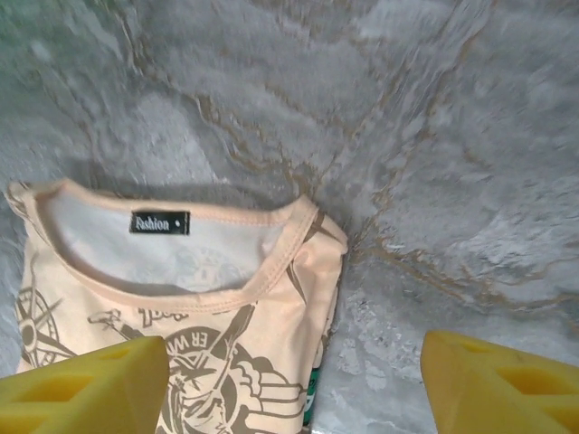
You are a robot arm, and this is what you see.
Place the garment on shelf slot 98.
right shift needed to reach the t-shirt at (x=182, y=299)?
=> No
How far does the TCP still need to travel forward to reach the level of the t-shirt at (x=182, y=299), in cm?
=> 11.1
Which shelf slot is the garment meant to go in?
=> Slot 98
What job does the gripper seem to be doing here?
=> It seems to be handling or folding a shirt.
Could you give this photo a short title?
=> Printed shirt on a marbled surface
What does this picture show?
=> A pale peach shirt with a brown graphic print lies on a grey marbled surface, with two yellow gripper fingers at the bottom corners.
